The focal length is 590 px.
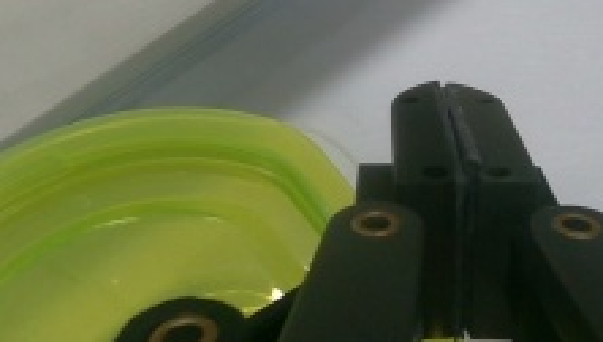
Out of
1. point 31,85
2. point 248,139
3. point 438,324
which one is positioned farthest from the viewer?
point 31,85

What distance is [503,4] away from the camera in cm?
19.0

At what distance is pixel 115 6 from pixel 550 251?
161mm

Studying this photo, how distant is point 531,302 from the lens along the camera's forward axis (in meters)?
0.074

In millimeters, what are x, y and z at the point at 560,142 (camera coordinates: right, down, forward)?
(78, -8, 167)

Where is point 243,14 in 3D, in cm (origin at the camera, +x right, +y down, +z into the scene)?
(-1.8, -5.2, 20.0)

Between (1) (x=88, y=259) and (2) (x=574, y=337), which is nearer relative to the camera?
(2) (x=574, y=337)

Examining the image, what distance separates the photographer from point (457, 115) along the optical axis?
0.348 ft

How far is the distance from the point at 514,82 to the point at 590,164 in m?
0.035

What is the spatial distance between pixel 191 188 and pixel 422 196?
9.3 centimetres

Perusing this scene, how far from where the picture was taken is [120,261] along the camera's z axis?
0.166 meters

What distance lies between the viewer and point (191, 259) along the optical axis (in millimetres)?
166

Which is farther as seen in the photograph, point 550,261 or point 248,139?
point 248,139

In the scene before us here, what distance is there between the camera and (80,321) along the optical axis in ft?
0.523

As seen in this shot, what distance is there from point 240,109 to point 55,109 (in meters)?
0.051

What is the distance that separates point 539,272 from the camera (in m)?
0.070

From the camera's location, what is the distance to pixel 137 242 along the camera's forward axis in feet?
0.552

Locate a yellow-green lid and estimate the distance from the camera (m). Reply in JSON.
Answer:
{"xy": [74, 272], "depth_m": 0.164}
